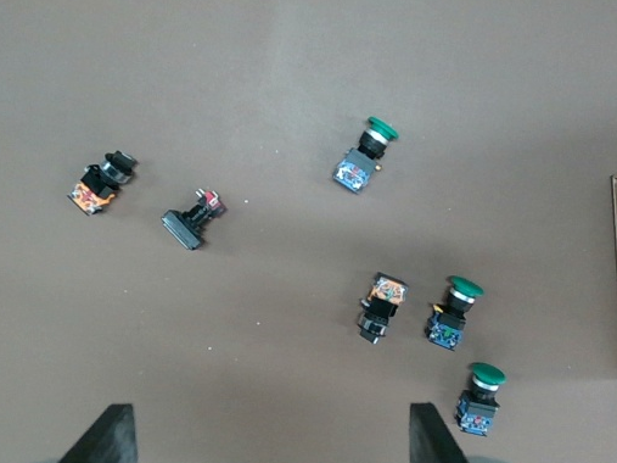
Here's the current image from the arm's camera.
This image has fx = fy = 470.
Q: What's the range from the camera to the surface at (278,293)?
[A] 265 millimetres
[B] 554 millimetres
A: [B] 554 millimetres
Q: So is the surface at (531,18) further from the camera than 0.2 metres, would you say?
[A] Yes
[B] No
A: [A] Yes
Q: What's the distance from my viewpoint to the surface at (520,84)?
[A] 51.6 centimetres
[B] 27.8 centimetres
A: [A] 51.6 centimetres
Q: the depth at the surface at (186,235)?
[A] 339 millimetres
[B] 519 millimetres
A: [B] 519 millimetres
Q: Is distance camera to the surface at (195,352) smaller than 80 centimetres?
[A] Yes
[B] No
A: [A] Yes
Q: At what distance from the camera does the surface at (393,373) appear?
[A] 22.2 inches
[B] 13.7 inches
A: [A] 22.2 inches
